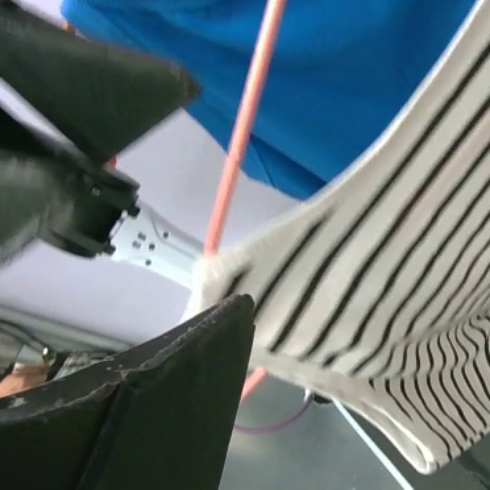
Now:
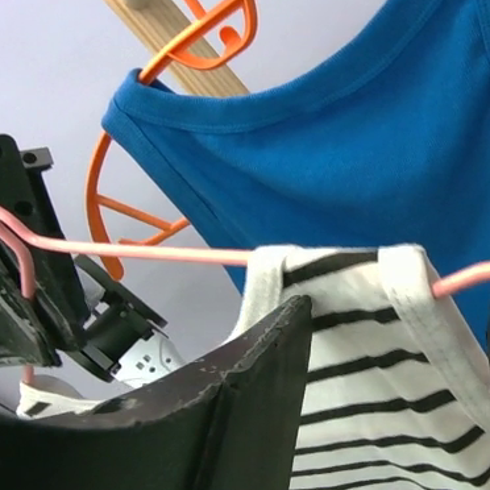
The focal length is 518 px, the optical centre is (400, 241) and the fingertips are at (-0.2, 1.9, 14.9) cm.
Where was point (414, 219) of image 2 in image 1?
[382, 64]
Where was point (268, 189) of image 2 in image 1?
[242, 57]
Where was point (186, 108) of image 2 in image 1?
out of view
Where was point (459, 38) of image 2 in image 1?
out of view
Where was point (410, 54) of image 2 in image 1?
out of view
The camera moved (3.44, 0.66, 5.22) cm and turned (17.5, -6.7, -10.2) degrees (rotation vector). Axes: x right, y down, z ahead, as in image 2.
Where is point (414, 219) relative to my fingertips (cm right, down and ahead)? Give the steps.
Same point in image 1: (382, 64)
Lens distortion: small
Without the rotation = (382, 64) rotated by (-17.5, 6.7, 10.2) degrees = (459, 232)
Parallax in x = 459 − 414 = 45 px
Pixels from centre = 459 − 400 = 59 px
Depth = (focal length × move right − pixels from centre × move ahead) ÷ parallax = (518 × 3.44 − 59 × 5.22) ÷ 45 = (1781.92 − 307.98) ÷ 45 = 1473.94 ÷ 45 = 32.8 cm
Right of the camera = (x − centre x) × depth ÷ focal length = (414 − 400) × 32.8 ÷ 518 = 0.9 cm
Down from the camera = (y − centre y) × depth ÷ focal length = (219 − 241) × 32.8 ÷ 518 = -1.4 cm
Offset = (right, down, depth) − fingertips = (0.9, -1.4, 32.8) − (-0.2, 1.9, 14.9) = (1.1, -3.3, 17.9) cm
Between the fingers? no
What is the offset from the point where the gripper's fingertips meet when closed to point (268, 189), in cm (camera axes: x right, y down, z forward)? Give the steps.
Same point in image 1: (242, 57)
Lens distortion: small
Without the rotation = (242, 57) rotated by (-17.5, 6.7, 10.2) degrees = (332, 207)
Parallax in x = 332 − 268 = 64 px
Pixels from centre = 332 − 400 = -68 px
Depth = (focal length × move right − pixels from centre × move ahead) ÷ parallax = (518 × 3.44 − (-68) × 5.22) ÷ 64 = (1781.92 − (-354.96)) ÷ 64 = 2136.88 ÷ 64 = 33.4 cm
Right of the camera = (x − centre x) × depth ÷ focal length = (268 − 400) × 33.4 ÷ 518 = -8.5 cm
Down from the camera = (y − centre y) × depth ÷ focal length = (189 − 241) × 33.4 ÷ 518 = -3.4 cm
Offset = (right, down, depth) − fingertips = (-8.5, -3.4, 33.4) − (-0.2, 1.9, 14.9) = (-8.3, -5.3, 18.5) cm
Between the fingers? no
